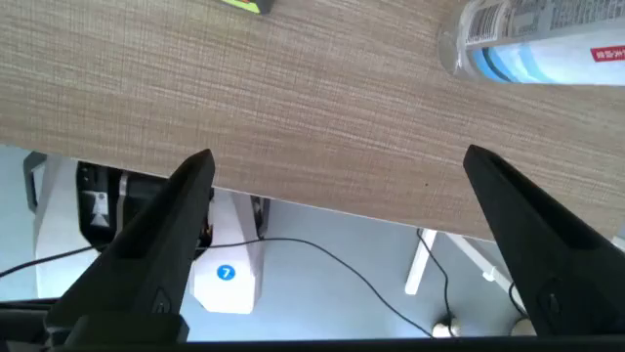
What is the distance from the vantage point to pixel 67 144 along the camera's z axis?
0.25 metres

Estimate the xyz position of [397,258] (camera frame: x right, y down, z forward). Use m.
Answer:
(0.332, 0.319, 1.226)

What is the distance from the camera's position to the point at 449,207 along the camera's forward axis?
11.32 inches

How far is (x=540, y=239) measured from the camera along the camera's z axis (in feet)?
0.27

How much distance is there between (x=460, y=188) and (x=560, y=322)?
0.723ft

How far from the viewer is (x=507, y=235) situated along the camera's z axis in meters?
0.10

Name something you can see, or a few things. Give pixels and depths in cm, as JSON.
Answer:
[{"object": "bottle", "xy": [547, 39], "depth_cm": 14.5}]

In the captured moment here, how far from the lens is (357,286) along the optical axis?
1.24 m

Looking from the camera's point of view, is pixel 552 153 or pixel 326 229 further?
pixel 326 229

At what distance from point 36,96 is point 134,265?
24.2cm

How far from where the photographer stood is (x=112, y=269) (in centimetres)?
7.2

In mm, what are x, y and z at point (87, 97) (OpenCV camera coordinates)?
(-167, -58, 236)

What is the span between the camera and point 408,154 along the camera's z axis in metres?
0.27

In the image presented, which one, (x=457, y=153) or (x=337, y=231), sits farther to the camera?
(x=337, y=231)

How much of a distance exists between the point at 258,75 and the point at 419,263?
1.15m

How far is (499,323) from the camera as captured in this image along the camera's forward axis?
1.37 m

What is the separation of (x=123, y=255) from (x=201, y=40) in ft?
0.64

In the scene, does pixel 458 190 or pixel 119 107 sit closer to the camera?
pixel 119 107
